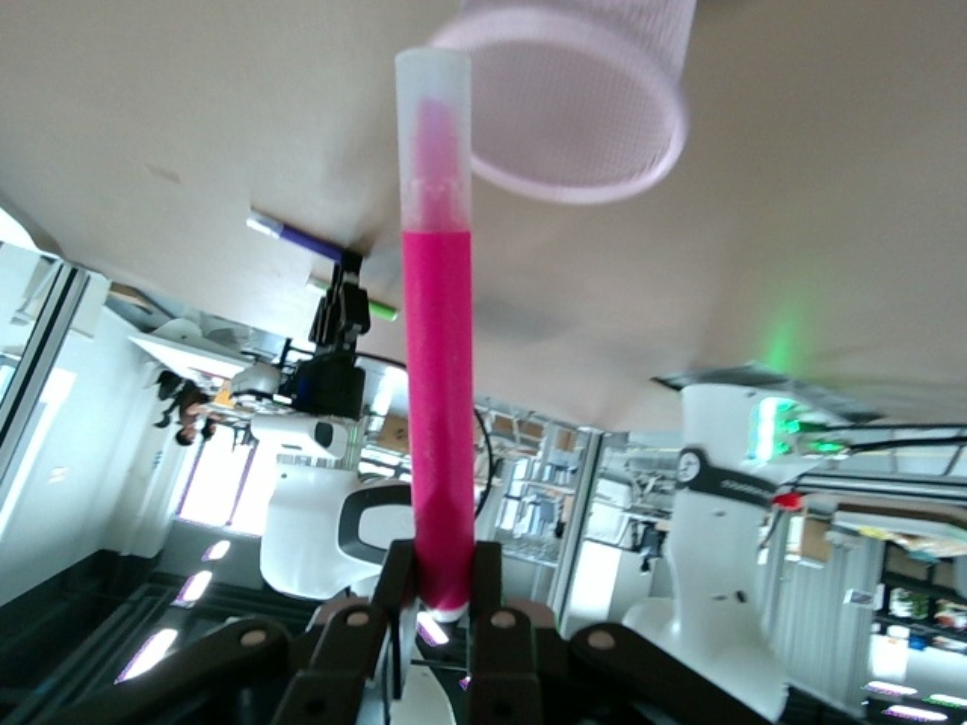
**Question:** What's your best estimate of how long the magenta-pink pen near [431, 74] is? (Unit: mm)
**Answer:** Probably 132 millimetres.

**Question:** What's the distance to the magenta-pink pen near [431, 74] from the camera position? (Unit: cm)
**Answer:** Roughly 11.8 centimetres from the viewpoint.

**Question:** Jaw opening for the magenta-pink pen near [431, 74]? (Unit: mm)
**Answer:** Maybe 15 millimetres.

